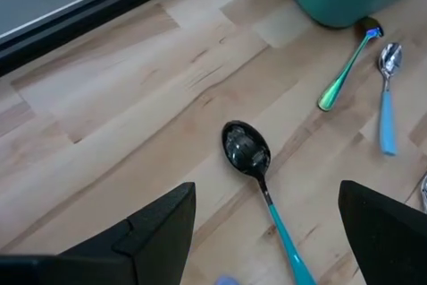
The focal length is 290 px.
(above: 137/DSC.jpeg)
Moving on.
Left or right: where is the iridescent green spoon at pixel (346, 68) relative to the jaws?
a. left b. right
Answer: b
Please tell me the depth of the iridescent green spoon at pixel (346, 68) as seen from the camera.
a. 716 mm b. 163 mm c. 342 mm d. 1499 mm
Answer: c
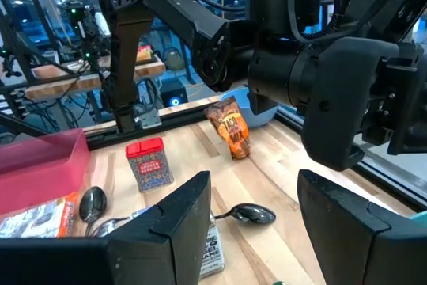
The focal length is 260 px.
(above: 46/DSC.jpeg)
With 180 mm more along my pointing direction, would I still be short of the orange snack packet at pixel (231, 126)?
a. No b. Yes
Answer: b
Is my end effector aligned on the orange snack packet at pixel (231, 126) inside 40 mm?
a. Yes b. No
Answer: b
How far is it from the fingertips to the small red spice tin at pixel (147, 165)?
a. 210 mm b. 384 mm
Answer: b
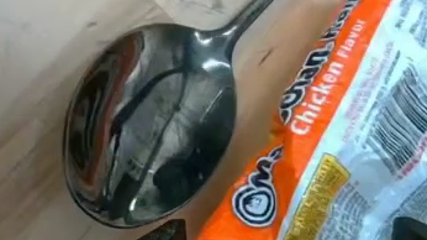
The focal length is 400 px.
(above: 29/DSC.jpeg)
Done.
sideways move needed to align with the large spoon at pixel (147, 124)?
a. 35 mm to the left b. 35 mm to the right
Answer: a
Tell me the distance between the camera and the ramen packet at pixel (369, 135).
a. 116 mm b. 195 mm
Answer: a
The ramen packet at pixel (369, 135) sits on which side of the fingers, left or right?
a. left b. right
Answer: b
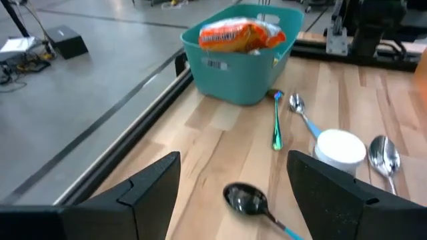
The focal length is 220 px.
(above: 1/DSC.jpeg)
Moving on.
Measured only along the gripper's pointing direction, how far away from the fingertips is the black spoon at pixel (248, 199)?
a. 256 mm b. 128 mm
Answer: b
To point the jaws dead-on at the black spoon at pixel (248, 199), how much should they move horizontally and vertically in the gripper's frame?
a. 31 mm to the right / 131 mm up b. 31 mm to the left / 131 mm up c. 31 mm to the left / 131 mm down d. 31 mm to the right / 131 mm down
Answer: d
